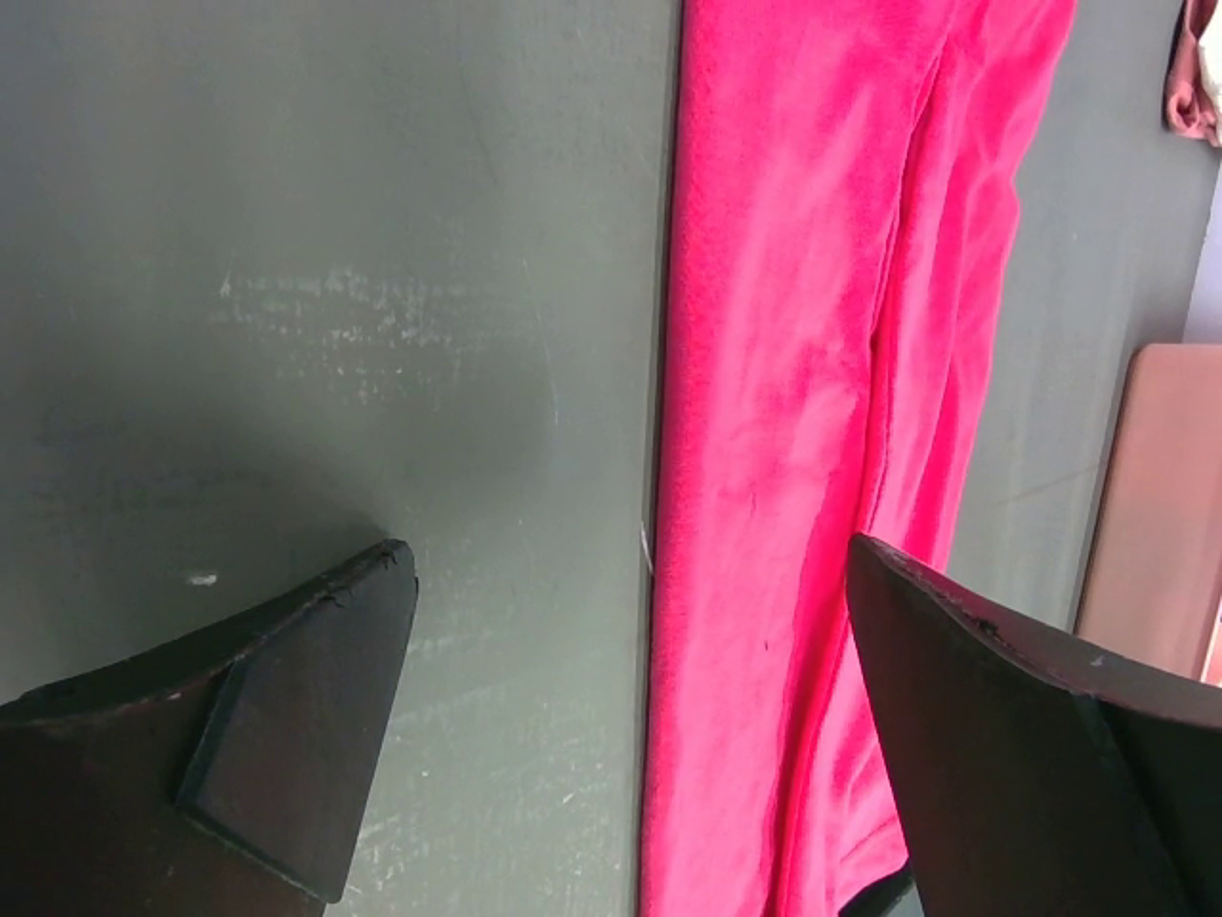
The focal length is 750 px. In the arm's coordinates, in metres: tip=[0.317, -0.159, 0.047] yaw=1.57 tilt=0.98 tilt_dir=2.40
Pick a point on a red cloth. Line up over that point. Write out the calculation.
Red cloth: pixel (854, 134)
Spot straight below the gripper: (521, 521)
Gap right in the picture ≈ 0.116 m
Gap up in the picture ≈ 0.098 m
Picture right, in the arm's axes = (cos(yaw), sin(yaw)) = (cos(1.57), sin(1.57)) = (0.001, 1.000)
Picture up, in the arm's axes = (-sin(yaw), cos(yaw)) = (-1.000, 0.001)
Move = gap right × picture right + gap up × picture up = 0.116 × (0.001, 1.000) + 0.098 × (-1.000, 0.001) = (-0.098, 0.116) m
Goal = tip + move = (0.317, -0.159) + (-0.098, 0.116) = (0.219, -0.043) m
Distance to move = √((-0.098)² + 0.116²) = 0.152 m
Lined up before moving (within 0.02 m)? 0.152 ≥ 0.02, so no
